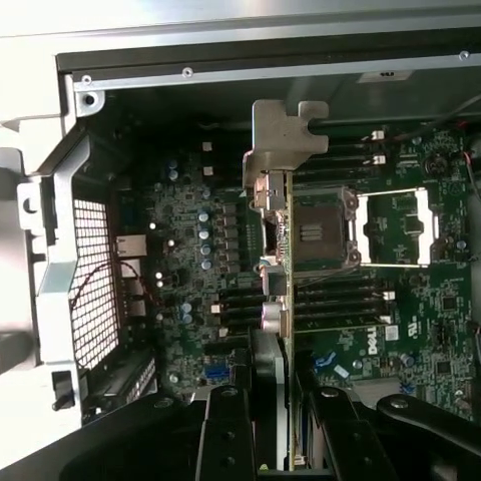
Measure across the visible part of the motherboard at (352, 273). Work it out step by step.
True size ~ 28.9 cm
Opposite edges: (145, 281), (469, 270)
Apparent size = sqrt((469 - 145)**2 + (281 - 270)**2) = 324 px
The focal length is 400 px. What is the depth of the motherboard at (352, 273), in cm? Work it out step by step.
Distance = focal length * true size / apparent size = 400 * 28.9 / 324 = 35.7 cm
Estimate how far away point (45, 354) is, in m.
0.199
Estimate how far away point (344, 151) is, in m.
0.341
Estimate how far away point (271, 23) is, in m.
0.354
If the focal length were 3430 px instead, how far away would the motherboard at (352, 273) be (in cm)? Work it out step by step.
Distance = focal length * true size / apparent size = 3430 * 28.9 / 324 = 305.9 cm
